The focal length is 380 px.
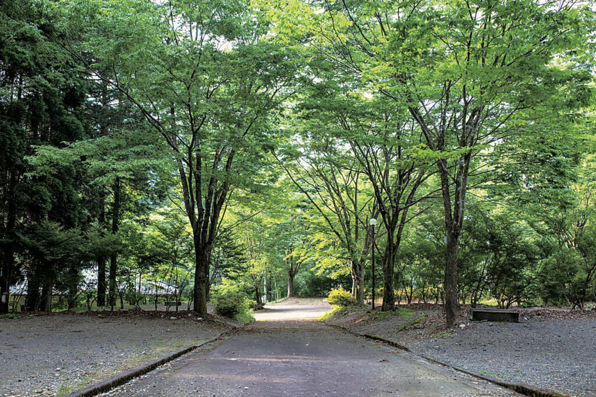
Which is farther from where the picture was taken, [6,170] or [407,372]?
[6,170]

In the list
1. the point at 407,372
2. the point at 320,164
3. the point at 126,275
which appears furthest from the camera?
the point at 320,164

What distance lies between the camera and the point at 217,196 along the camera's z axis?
1298 centimetres

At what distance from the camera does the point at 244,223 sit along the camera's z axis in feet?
68.0

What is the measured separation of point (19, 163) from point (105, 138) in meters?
2.94

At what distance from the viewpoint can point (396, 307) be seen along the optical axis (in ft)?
43.8

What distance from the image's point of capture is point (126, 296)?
39.8 ft

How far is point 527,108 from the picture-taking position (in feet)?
23.7

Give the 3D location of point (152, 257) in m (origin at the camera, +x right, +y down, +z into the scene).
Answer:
(-4.61, 1.88, 12.05)

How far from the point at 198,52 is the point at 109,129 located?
6.81m

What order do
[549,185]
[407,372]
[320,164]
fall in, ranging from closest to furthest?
[407,372], [549,185], [320,164]

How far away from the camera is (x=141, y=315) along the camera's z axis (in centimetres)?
1126

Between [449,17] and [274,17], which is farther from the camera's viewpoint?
[274,17]

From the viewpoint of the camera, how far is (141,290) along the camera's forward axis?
42.0 feet

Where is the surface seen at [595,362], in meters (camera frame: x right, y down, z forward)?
(4.05, 2.25, 5.20)

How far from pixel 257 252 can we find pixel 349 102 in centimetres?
1674

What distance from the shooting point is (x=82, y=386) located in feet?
13.1

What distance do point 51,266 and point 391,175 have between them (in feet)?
44.0

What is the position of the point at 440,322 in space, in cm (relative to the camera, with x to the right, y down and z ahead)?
(344, 301, 923)

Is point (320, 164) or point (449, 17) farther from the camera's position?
point (320, 164)

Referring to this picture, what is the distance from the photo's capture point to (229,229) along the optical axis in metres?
14.1

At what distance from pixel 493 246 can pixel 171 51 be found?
10.4 meters

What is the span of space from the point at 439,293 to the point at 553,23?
41.4 ft
